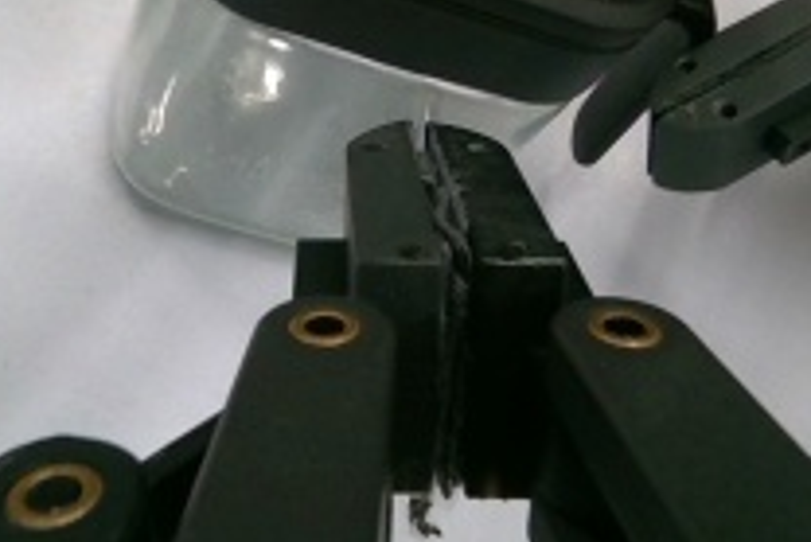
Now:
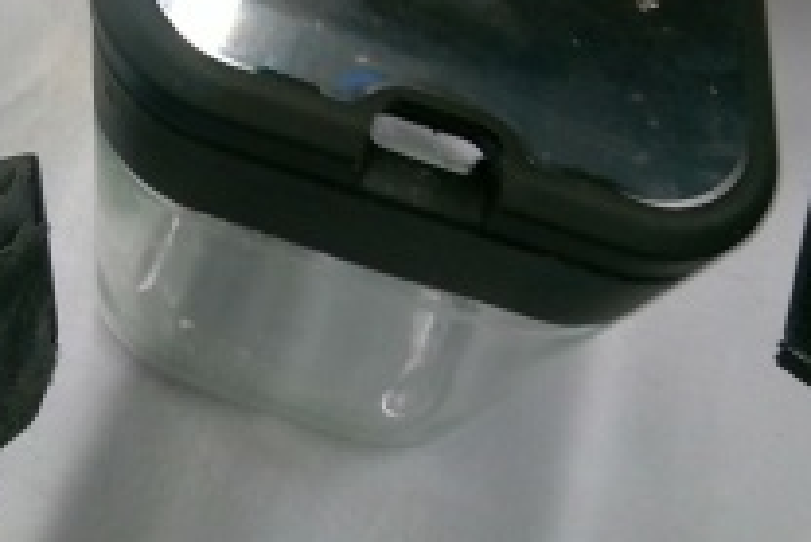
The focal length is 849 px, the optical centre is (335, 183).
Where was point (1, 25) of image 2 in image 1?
out of view
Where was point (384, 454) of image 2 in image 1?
hidden
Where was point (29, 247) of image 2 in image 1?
on the gripper
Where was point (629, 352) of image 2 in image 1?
[576, 196]
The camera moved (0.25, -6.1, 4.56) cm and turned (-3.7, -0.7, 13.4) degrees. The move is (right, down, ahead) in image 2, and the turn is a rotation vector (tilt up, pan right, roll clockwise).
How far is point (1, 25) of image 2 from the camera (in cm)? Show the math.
Match in image 1: out of view, so can't triangulate
Depth by eye ≈ 17.8 cm
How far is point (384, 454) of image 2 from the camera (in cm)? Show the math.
Match in image 1: hidden, so can't triangulate
Depth by eye ≈ 15.2 cm
